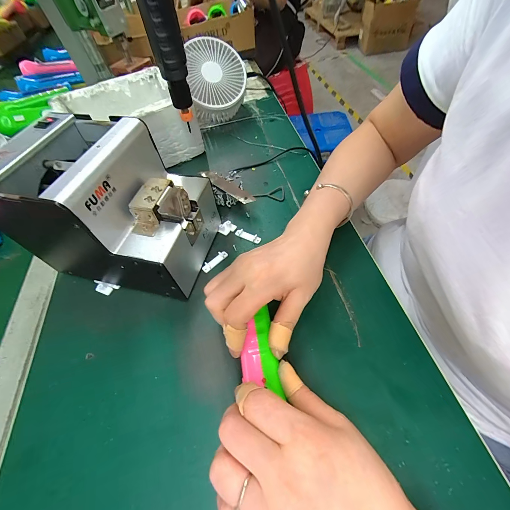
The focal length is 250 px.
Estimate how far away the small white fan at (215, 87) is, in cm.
48.9
